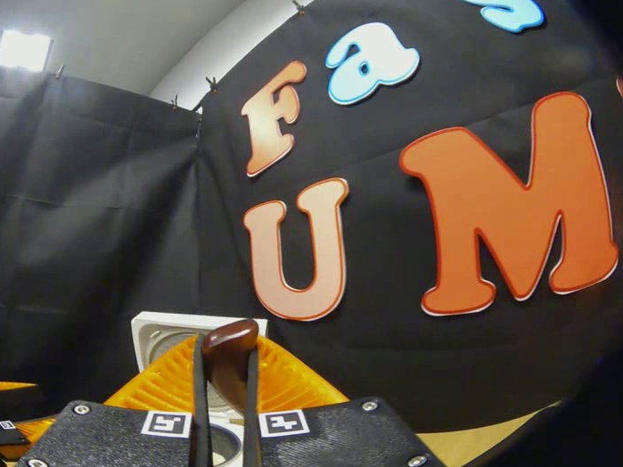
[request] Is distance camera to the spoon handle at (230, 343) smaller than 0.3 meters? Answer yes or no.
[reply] Yes
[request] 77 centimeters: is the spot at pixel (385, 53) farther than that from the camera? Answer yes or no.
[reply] No
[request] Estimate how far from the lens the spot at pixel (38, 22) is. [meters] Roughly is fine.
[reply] 0.61 meters
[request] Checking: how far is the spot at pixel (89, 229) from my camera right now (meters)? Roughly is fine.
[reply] 0.71 meters
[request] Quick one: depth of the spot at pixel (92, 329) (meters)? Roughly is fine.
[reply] 0.64 meters
